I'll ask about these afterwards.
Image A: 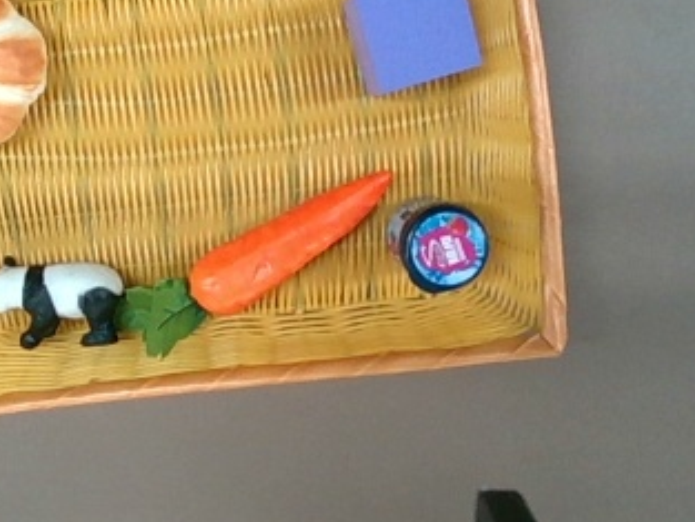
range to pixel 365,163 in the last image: 55.0 cm
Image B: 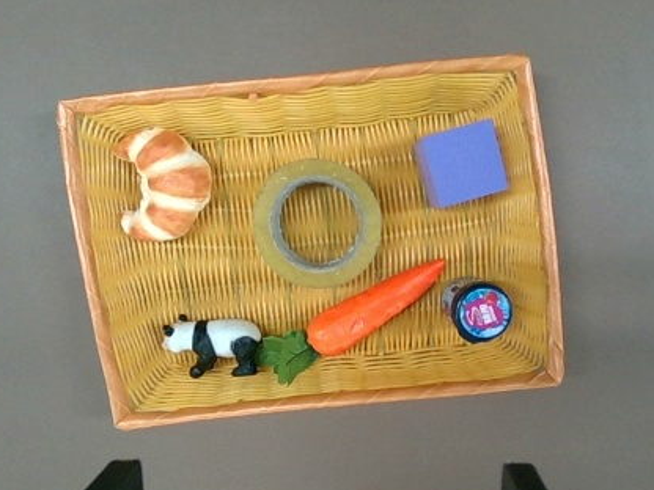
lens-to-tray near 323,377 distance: 55.2 cm
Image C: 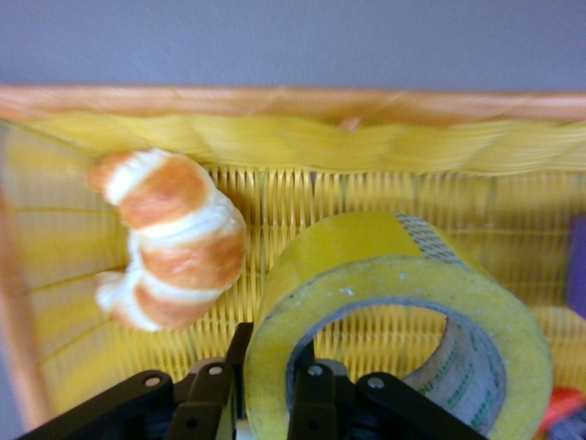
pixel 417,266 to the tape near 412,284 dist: 0.6 cm
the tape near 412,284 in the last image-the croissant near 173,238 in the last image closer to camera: the tape
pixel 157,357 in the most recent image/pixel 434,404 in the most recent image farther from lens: pixel 157,357 in the most recent image
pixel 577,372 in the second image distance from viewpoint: 57.2 cm
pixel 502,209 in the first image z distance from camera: 53.9 cm
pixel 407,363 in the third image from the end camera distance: 51.1 cm
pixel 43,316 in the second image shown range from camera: 59.0 cm
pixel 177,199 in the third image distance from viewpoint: 16.1 cm
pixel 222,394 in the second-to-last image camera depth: 54.5 cm
